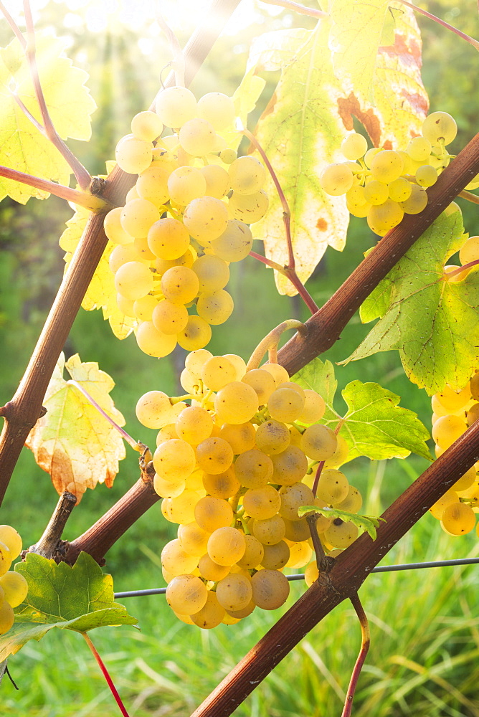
- Looking from the camera, how much further away is the yellow leaf near (77, 430) than the grape stem near (287, 223) (inches)? Round it.
= 3
- Estimate the distance from the camera to the grape leaf near (302, 158). Answer in inches. Round it.
= 17
- Checking: how far is the bunch of grapes near (242, 485) from my camera right now (inches)? Round it.
= 13
- Which lies at the greater depth: the green grape near (206, 219) or the green leaf near (366, 416)?
= green leaf
- Find the depth of the spot at (286, 54). Answer in inches. Round it.
= 17
- Which of the two, the spot at (286, 165) or the spot at (188, 583), is further from the camera?
= spot at (286, 165)
- How far apart, point to point, are the grape leaf near (302, 158) and the bunch of grapes near (242, 485) (inches)? Round it.
= 6
- Does the gap between the lens and the spot at (38, 384) exceed 20 inches? Yes or no?
= no
